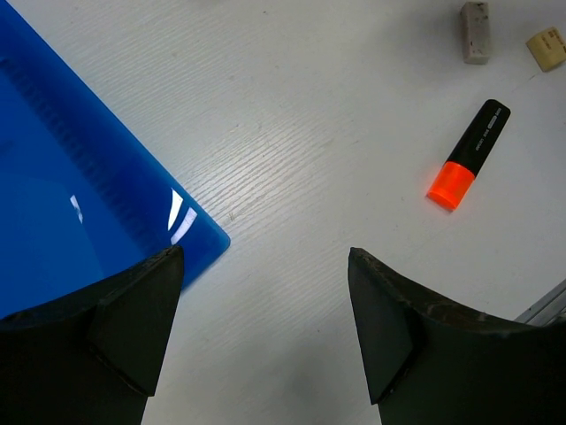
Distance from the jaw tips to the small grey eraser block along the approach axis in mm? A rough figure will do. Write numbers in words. Two hundred thirty-nine millimetres
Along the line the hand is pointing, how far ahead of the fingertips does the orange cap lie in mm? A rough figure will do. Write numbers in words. One hundred twenty-one millimetres
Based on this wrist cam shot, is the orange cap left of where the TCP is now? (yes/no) No
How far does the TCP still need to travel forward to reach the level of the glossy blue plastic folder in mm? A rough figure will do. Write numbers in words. Ninety millimetres
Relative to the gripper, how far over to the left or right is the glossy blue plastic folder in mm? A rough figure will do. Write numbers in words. Left one hundred thirty-six millimetres
